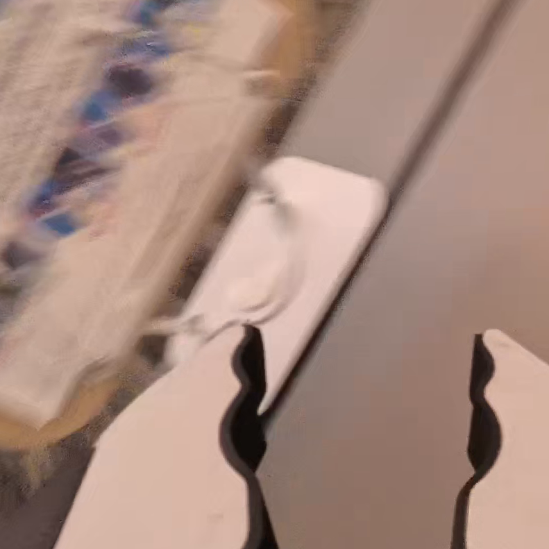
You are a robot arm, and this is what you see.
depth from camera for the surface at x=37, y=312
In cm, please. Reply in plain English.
In camera coordinates, the surface at x=37, y=312 has a depth of 34.9 centimetres.

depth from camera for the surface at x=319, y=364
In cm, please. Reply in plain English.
In camera coordinates, the surface at x=319, y=364 has a depth of 41.9 centimetres.

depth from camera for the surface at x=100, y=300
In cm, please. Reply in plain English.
In camera coordinates, the surface at x=100, y=300 has a depth of 35.1 centimetres.

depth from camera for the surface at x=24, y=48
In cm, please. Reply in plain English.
In camera coordinates, the surface at x=24, y=48 has a depth of 33.8 centimetres.

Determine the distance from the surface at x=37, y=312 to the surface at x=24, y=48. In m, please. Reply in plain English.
Measured point to point, the surface at x=37, y=312 and the surface at x=24, y=48 are 0.137 metres apart.

